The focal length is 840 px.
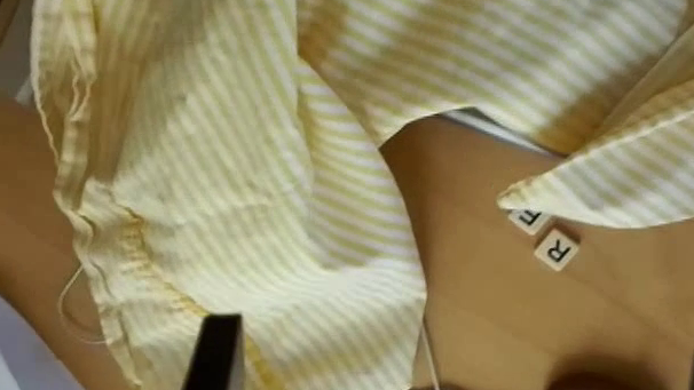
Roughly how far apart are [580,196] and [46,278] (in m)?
0.337

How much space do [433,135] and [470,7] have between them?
0.101 m

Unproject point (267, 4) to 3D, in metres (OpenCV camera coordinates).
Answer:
(-0.032, -0.076, 0.339)

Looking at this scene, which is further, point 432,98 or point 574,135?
point 574,135

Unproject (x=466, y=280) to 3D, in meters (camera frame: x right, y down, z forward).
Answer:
(0.070, 0.051, 0.494)

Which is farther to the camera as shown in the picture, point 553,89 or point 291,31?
point 553,89

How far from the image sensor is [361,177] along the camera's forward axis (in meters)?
0.401

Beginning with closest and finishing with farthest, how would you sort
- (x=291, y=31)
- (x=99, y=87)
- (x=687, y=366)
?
(x=291, y=31)
(x=99, y=87)
(x=687, y=366)

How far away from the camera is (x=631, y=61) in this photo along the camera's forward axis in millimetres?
407

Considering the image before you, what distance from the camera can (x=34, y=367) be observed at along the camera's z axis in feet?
1.763

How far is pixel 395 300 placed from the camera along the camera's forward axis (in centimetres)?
48.2

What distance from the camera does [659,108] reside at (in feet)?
1.290

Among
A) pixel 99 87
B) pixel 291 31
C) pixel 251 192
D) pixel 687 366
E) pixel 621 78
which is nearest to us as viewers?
pixel 291 31

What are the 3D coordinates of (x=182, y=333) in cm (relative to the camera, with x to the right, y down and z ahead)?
(-9.6, 8.1, 48.2)

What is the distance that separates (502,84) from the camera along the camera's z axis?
0.384m

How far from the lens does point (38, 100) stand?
45.3cm

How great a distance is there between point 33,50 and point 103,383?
235mm

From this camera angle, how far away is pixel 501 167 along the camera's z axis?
47.0 centimetres

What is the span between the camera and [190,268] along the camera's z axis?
16.38 inches

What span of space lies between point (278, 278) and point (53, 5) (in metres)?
0.178

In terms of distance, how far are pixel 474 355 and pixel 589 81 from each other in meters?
0.186

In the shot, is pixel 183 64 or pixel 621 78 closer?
pixel 183 64

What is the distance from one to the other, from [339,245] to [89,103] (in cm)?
16.2
